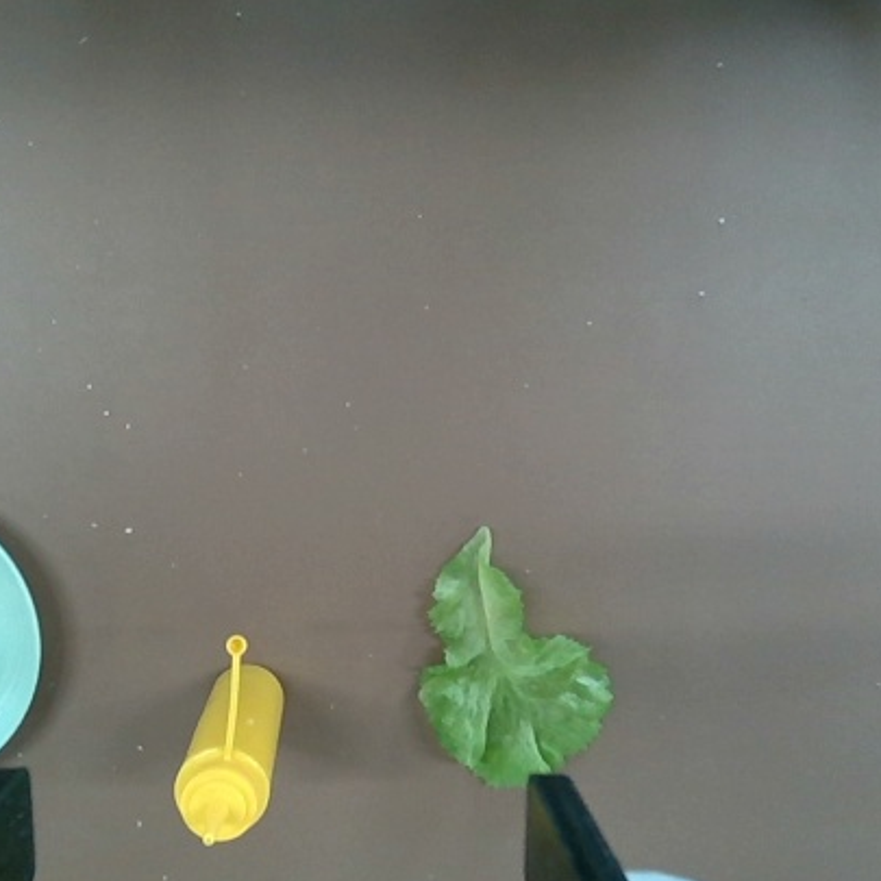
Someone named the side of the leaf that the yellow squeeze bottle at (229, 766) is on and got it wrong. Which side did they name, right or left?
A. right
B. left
A. right
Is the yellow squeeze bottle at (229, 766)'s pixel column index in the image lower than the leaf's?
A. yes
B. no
A. yes
